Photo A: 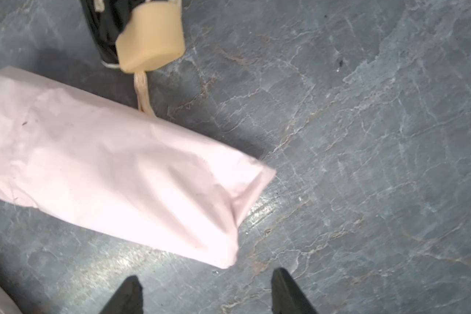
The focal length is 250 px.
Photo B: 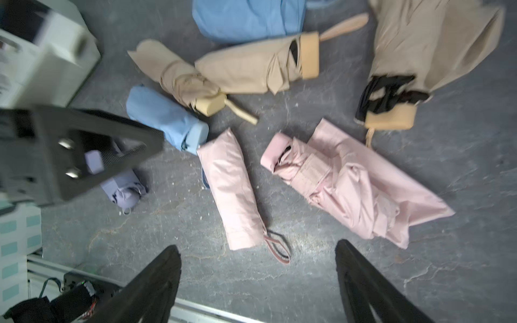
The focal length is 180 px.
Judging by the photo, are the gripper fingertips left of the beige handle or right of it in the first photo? right
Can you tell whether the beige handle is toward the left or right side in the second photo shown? right
